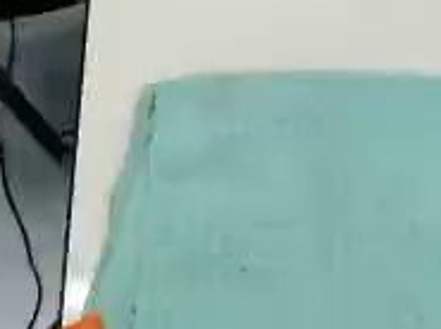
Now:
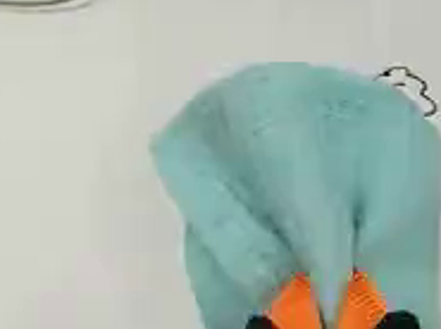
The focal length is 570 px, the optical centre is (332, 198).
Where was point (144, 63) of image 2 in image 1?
out of view
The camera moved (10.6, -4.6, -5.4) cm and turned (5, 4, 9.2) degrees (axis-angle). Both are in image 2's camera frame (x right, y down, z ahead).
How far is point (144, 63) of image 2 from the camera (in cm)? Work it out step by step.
Same point in image 1: out of view, so can't triangulate
Depth ≈ 41.0 cm
